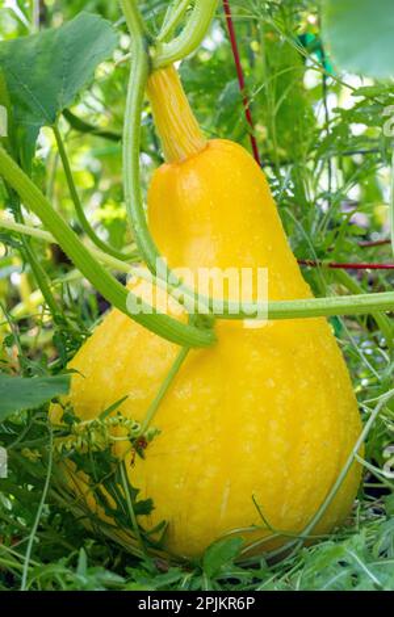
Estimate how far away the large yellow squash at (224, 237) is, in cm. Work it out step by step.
Edges: (147, 89), (325, 500)
Real size ≈ 25.3 cm
Size in pixels = √((325 - 147)² + (500 - 89)²) = 448 px
Focal length ≈ 1640 px
Depth = focal length · real size / size in pixels = 1640 · 25.3 / 448 = 92.6 cm
